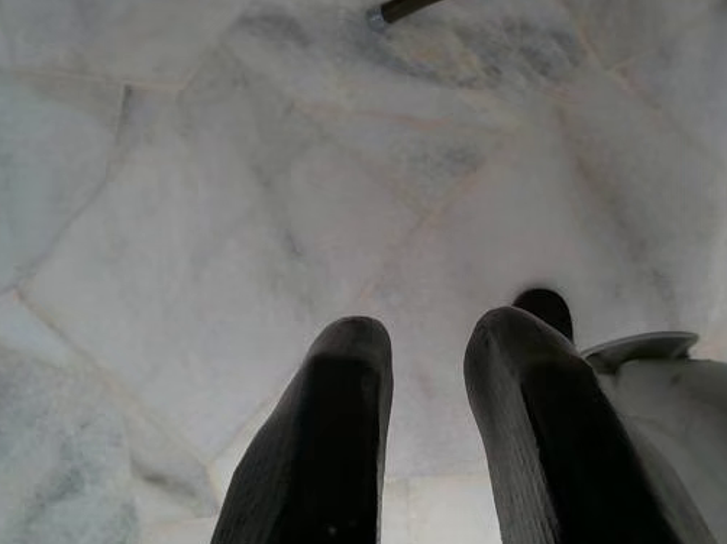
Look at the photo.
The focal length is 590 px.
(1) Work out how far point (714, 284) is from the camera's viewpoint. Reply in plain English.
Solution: The distance from the camera to point (714, 284) is 60 cm.
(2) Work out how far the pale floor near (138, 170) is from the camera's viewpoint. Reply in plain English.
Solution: The distance from the camera to the pale floor near (138, 170) is 70 cm.
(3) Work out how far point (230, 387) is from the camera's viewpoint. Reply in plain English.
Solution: The distance from the camera to point (230, 387) is 68 cm.
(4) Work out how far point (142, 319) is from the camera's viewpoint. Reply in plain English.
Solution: The distance from the camera to point (142, 319) is 70 cm.
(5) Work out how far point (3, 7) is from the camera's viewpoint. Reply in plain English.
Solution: The distance from the camera to point (3, 7) is 73 cm.
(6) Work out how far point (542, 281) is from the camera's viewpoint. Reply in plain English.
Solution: The distance from the camera to point (542, 281) is 63 cm.
